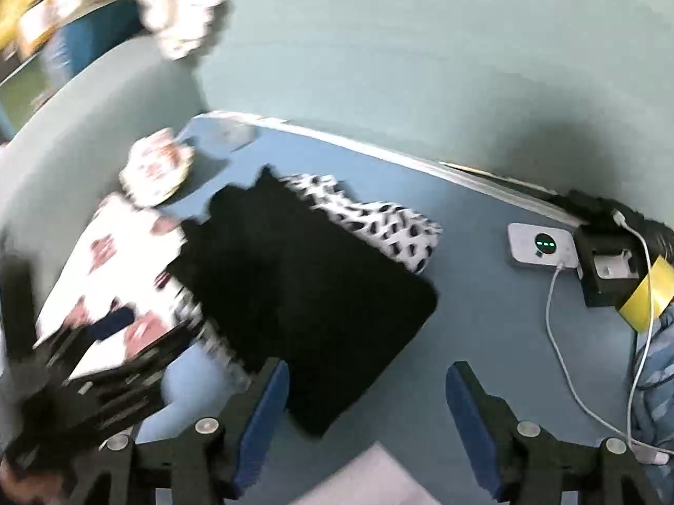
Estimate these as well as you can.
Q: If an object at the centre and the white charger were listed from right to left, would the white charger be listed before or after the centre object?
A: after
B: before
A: B: before
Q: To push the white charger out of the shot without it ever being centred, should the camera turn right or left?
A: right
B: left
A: B: left
